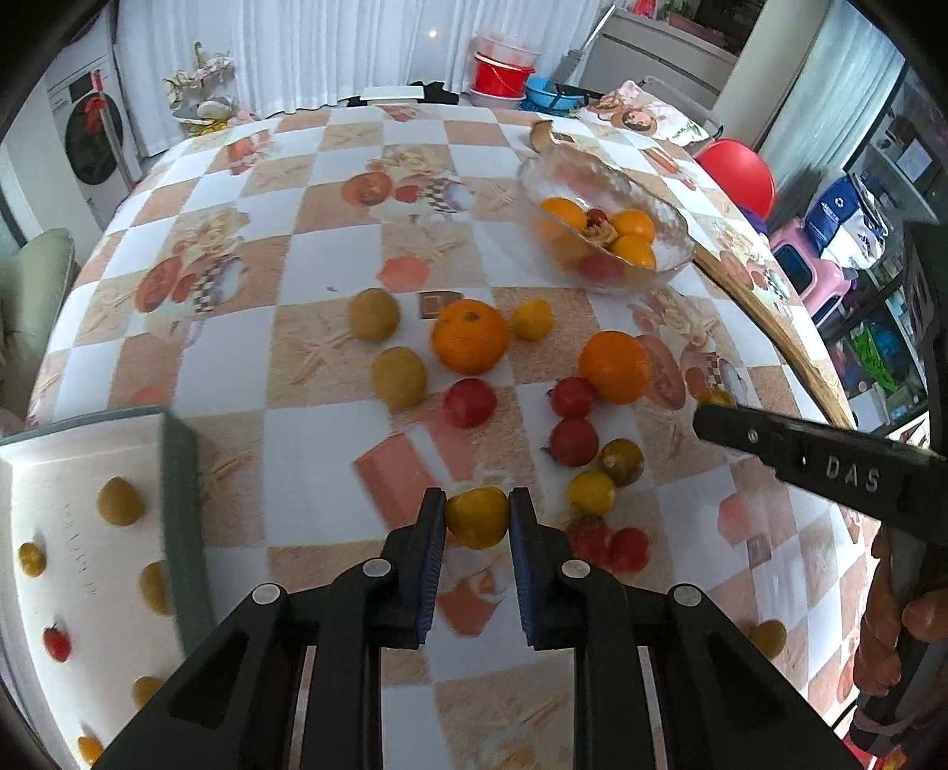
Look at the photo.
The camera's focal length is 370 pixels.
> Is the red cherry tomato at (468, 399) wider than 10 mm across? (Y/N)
Y
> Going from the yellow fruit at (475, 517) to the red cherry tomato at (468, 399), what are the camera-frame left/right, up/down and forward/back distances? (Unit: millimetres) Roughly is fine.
Left 3 mm, up 37 mm and forward 48 mm
